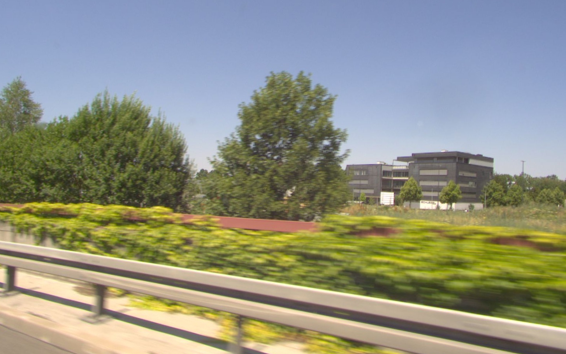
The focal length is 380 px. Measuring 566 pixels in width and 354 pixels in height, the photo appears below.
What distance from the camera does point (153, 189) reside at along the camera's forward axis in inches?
723

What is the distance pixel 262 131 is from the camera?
15.2m

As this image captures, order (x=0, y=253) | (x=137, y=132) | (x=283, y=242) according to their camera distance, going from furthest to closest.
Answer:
(x=137, y=132), (x=0, y=253), (x=283, y=242)

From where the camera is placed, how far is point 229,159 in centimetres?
1603

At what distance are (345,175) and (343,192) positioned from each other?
1532mm

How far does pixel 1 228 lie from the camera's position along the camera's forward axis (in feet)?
23.5

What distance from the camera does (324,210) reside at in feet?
49.7

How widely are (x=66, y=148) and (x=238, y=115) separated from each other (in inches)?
384

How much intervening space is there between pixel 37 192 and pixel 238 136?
10.2 m

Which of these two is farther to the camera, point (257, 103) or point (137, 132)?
point (137, 132)

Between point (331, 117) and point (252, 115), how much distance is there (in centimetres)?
333

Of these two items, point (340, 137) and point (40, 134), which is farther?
point (40, 134)

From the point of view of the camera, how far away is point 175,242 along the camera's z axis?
4.74 m

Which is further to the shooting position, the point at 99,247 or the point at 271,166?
the point at 271,166

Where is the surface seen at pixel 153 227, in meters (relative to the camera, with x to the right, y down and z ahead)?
(-1.81, 0.68, 5.32)

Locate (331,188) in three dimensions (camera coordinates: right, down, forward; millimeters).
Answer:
(1866, 418, 14879)

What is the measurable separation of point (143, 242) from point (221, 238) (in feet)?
4.28

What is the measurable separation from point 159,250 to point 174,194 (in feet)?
49.4

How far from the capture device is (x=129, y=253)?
17.3 ft

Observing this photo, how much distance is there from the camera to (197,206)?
17757 mm

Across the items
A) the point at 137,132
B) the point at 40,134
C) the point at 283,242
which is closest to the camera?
the point at 283,242

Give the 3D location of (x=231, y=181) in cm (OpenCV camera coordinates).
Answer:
(-214, 17, 1583)

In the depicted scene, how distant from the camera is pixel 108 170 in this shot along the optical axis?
17969 mm
